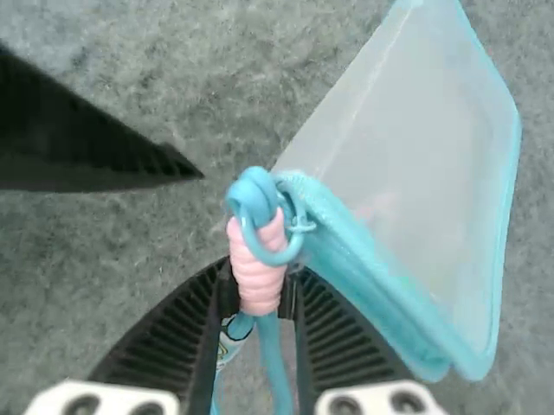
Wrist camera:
Q1. How far away does point [198, 67] sit from the point where this was shot? Reply in plain English.
A1. Relative to the camera, point [198, 67] sits at a depth of 0.247 metres.

Q2. How far away does point [260, 366] sit from the point where this was shot? Reply in plain English.
A2. Relative to the camera, point [260, 366] sits at a depth of 0.243 metres.

Q3. How far away does point [14, 354] sit from the point where this was shot? Reply in plain English.
A3. Relative to the camera, point [14, 354] sits at a depth of 0.219 metres.

Q4. How far away does point [178, 322] sit from the point where this was shot? Reply in plain English.
A4. Relative to the camera, point [178, 322] sits at a depth of 0.098 metres.

